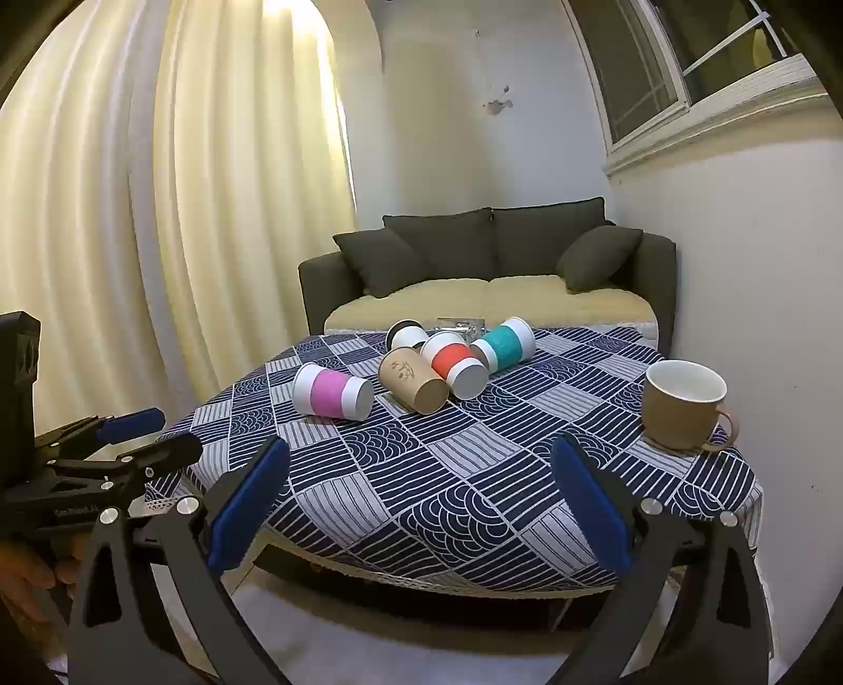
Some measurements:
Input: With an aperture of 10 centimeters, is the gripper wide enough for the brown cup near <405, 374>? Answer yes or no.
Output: yes
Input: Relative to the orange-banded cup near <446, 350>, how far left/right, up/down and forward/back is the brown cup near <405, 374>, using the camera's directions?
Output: 5.5 centimeters left; 3.0 centimeters down; 3.4 centimeters back
